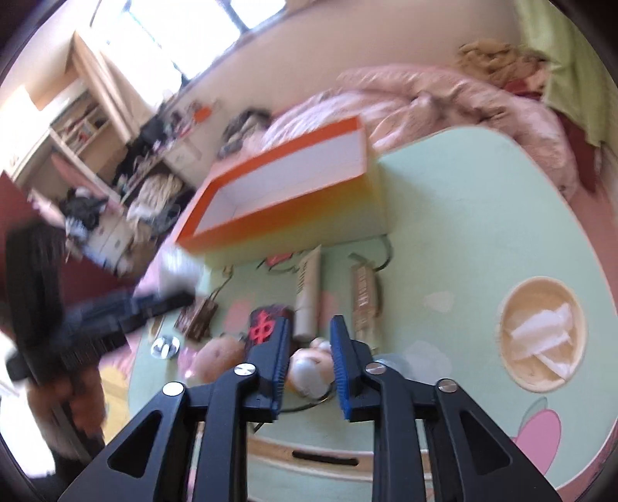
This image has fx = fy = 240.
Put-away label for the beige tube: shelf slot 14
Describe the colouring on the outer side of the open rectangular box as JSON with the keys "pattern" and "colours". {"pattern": "gradient", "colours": ["orange", "yellow"]}
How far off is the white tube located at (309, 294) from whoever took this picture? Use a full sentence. The depth of the white tube located at (309, 294) is 7.4 inches.
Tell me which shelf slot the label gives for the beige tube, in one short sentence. The label gives shelf slot 14 for the beige tube.
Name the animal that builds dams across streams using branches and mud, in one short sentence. Beavers build dams from branches and mud.
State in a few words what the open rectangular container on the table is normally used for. Holding or storing things
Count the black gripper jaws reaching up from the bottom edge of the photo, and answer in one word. Two
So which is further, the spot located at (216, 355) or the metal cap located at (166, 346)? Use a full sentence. As for the spot located at (216, 355) and the metal cap located at (166, 346), the farther away is the metal cap.
